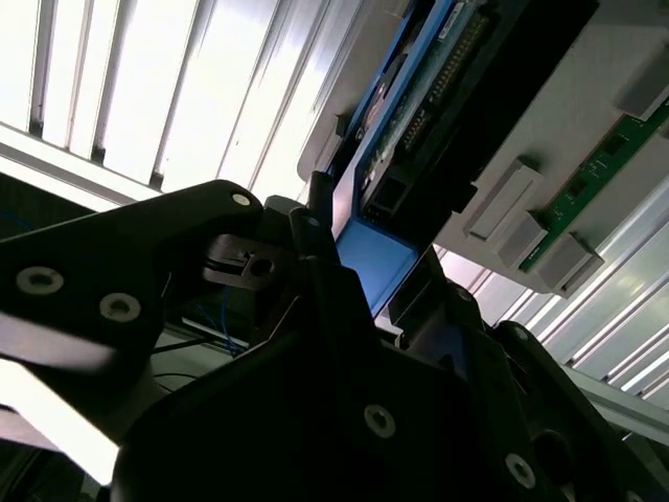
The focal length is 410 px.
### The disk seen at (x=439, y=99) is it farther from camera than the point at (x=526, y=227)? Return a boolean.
false

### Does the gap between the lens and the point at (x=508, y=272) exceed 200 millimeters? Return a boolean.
true

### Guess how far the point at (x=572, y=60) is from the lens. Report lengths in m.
0.219 meters

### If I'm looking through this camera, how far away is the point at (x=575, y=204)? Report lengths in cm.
24.1 centimeters

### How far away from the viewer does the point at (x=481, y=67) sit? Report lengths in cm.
9.2 centimeters

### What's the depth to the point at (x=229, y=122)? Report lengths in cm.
25.5 centimeters

